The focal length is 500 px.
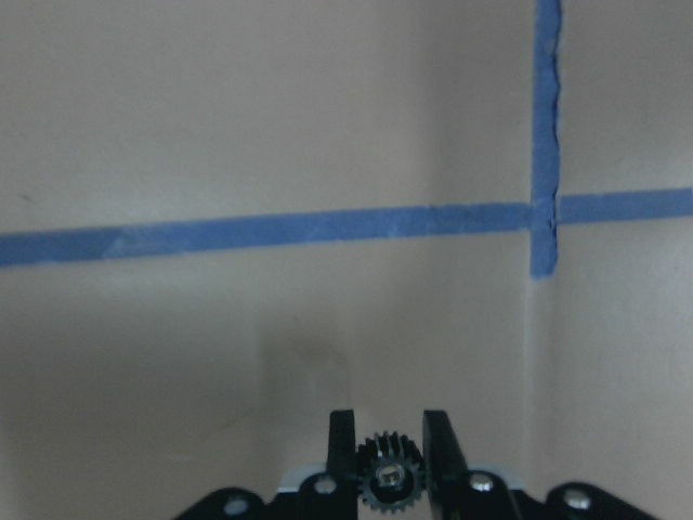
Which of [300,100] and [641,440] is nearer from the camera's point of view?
[300,100]

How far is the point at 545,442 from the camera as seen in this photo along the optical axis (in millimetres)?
192

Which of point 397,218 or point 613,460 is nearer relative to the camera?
point 397,218

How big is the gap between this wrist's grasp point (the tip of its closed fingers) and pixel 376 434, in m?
0.008

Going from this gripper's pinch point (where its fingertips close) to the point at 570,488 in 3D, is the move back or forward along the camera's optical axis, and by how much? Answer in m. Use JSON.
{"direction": "back", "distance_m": 0.053}

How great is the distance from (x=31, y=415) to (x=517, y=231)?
0.178 metres

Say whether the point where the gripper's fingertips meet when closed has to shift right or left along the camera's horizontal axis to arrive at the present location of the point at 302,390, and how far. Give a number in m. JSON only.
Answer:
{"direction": "left", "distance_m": 0.029}

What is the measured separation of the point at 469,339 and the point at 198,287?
3.81 inches

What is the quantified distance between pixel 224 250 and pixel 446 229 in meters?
0.076

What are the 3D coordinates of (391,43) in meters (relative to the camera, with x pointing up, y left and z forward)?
(0.069, -0.013, 0.161)

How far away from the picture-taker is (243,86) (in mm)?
159

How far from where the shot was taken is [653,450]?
0.199m

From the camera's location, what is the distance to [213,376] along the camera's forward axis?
173 mm

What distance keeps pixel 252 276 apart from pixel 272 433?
58 millimetres

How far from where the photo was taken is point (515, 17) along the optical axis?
0.165 metres

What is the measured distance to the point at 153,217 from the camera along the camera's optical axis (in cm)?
16.2

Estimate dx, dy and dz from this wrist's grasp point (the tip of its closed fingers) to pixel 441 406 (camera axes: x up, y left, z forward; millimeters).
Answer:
(4, -21, 24)

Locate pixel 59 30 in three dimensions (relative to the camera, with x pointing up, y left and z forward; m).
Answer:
(0.069, 0.088, 0.150)

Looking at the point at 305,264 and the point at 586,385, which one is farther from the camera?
the point at 586,385

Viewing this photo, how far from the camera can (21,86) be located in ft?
0.496

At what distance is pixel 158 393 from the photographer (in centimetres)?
17.2

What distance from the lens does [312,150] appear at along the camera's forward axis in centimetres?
16.4

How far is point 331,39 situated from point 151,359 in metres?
0.121

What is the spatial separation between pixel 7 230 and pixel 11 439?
7.1 cm

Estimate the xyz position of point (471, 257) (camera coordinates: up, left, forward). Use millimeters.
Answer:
(1, -42, 177)
